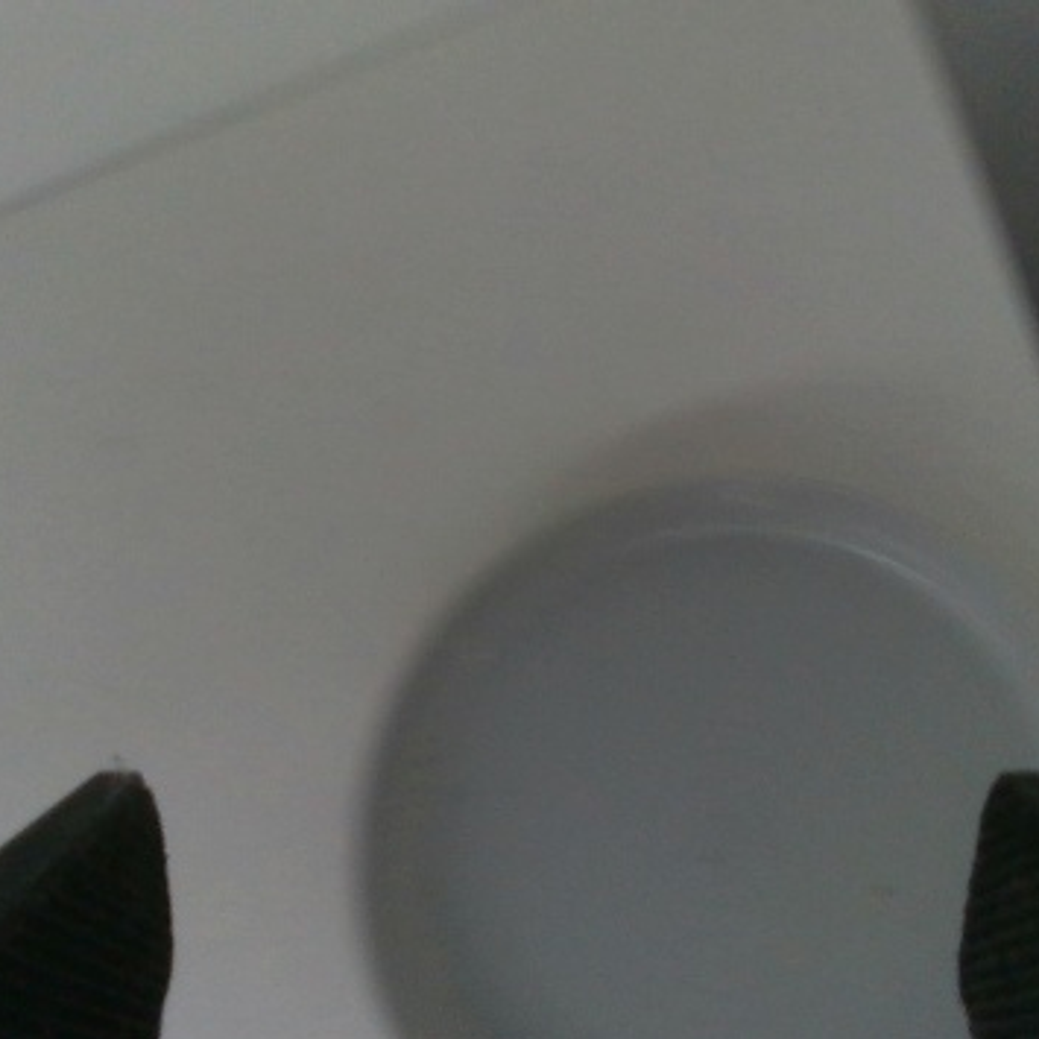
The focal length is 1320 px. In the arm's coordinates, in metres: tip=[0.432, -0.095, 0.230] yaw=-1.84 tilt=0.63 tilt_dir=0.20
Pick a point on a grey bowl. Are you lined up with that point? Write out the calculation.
Grey bowl: at (712, 779)
Where the gripper would land, going straight down: (806, 822)
Error right in the picture ≈ -0.024 m
Error up in the picture ≈ 0.010 m
Picture right, in the arm's axes = (cos(yaw), sin(yaw)) = (cos(-1.84), sin(-1.84)) = (-0.266, -0.964)
Picture up, in the arm's axes = (-sin(yaw), cos(yaw)) = (0.964, -0.266)
Move = error right × picture right + error up × picture up = -0.024 × (-0.266, -0.964) + 0.010 × (0.964, -0.266) = (0.016, 0.020) m
New position = tip + move = (0.432, -0.095) + (0.016, 0.020) = (0.448, -0.075) m
Length of the move = √(0.016² + 0.020²) = 0.026 m
Lined up (within 0.02 m)? 0.026 ≥ 0.02, so no
